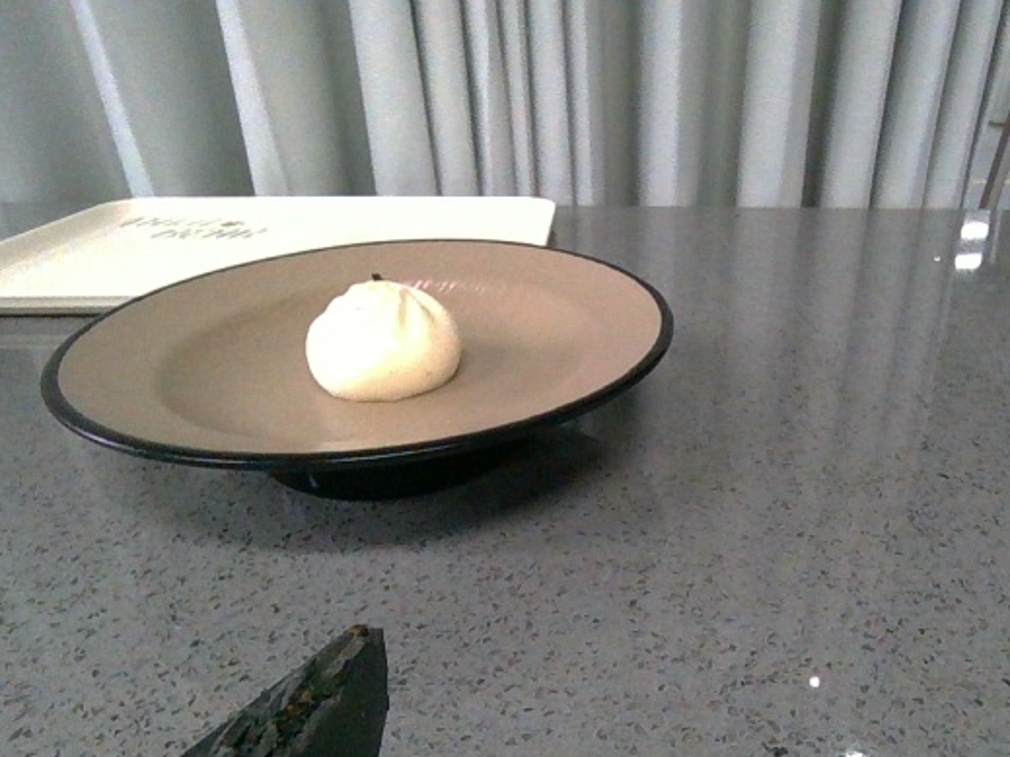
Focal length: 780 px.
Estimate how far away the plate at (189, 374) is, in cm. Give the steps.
Real size ≈ 21.5 cm
Edge pixels: (71, 429), (651, 287)
Size in the image = √((651 − 71)² + (429 − 287)²) = 597 px
Depth = focal length × real size ÷ size in the image = 780 × 21.5 ÷ 597 = 28.1 cm
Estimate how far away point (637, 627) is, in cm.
22.3
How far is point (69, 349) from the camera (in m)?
0.275
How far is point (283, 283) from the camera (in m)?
0.360
